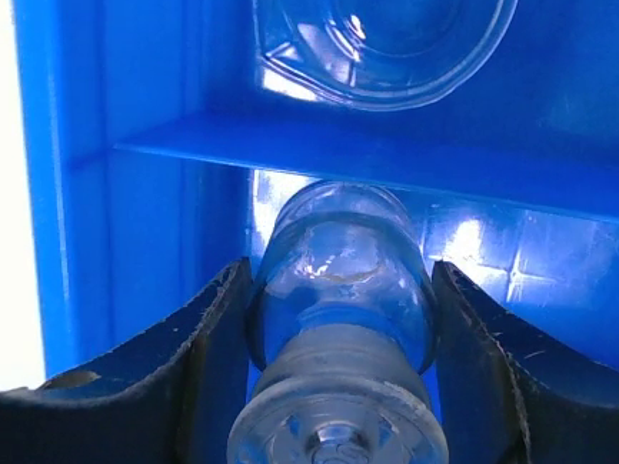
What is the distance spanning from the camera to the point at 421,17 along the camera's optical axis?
179mm

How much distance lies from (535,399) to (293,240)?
0.077 metres

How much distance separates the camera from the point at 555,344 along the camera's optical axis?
8.6 cm

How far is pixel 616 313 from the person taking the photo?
7.82 inches

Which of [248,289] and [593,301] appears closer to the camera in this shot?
[248,289]

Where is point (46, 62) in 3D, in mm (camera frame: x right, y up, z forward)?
(-61, 40, 132)

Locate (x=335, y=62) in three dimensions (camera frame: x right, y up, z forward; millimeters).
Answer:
(9, 59, 191)

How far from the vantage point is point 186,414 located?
82mm

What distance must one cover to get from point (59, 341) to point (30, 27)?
0.083 metres

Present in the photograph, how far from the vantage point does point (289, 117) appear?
0.203m

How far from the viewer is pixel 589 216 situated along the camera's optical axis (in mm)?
134

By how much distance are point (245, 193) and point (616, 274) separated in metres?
0.141

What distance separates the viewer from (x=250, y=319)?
0.127 metres

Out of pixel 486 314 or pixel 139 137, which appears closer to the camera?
pixel 486 314

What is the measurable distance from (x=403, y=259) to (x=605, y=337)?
0.120 meters

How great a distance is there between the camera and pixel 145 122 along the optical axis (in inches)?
6.79

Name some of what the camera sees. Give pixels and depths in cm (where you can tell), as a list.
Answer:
- small clear flask (339, 347)
- blue bin (143, 76): 16.7 cm

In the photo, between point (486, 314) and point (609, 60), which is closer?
point (486, 314)
